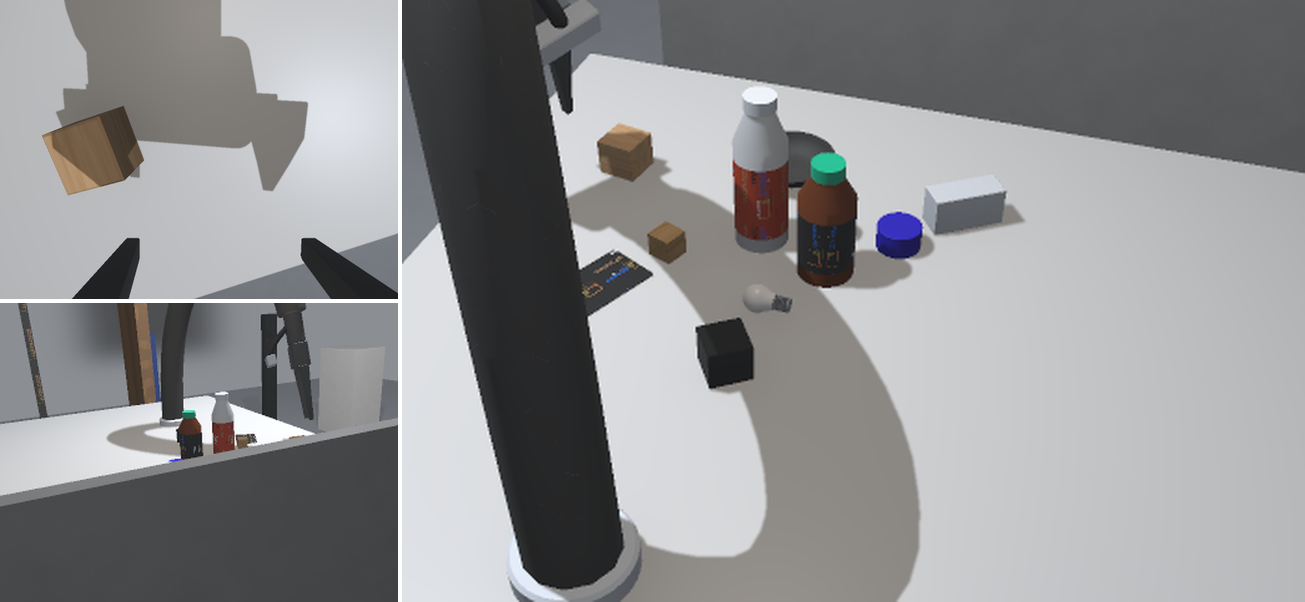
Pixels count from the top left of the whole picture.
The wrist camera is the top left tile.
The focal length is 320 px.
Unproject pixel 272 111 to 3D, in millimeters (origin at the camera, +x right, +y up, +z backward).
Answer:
(44, 23, -191)

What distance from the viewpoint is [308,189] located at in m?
0.202

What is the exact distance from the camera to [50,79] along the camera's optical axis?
20.5cm

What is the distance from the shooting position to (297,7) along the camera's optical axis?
173mm

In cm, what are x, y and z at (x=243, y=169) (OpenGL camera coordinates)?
(2.8, -1.3, -20.4)

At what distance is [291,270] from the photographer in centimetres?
103.5

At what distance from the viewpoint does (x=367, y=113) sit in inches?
7.24

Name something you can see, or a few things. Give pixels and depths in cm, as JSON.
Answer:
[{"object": "block", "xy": [94, 151], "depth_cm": 17.3}]

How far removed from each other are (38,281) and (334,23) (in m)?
0.285

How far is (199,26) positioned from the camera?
18.3cm

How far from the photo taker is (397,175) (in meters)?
0.192

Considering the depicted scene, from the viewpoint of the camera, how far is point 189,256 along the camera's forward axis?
22.9cm
